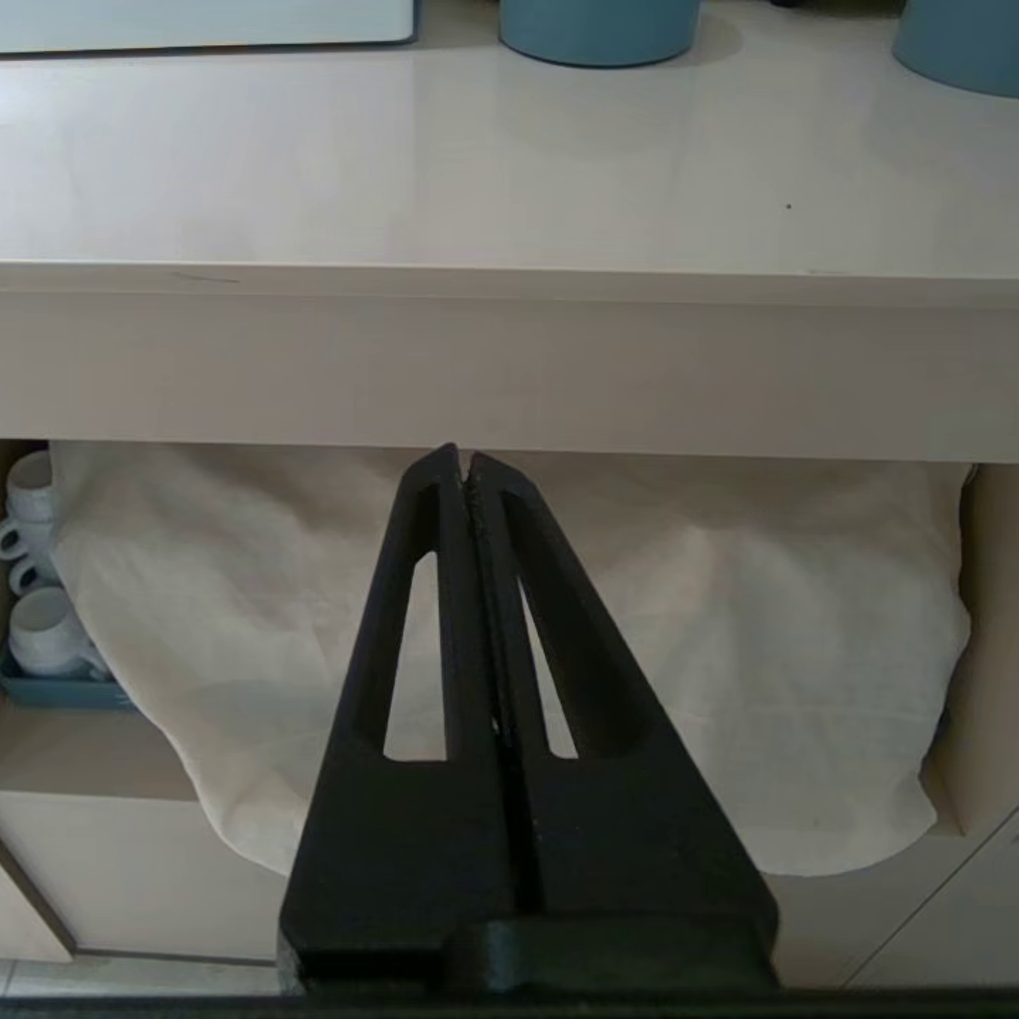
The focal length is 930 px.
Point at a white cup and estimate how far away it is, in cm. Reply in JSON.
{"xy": [53, 648], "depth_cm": 77.5}
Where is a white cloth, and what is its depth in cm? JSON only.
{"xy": [770, 563], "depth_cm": 65.4}
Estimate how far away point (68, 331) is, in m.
0.42
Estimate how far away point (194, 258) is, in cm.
38.8
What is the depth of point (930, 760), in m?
0.75
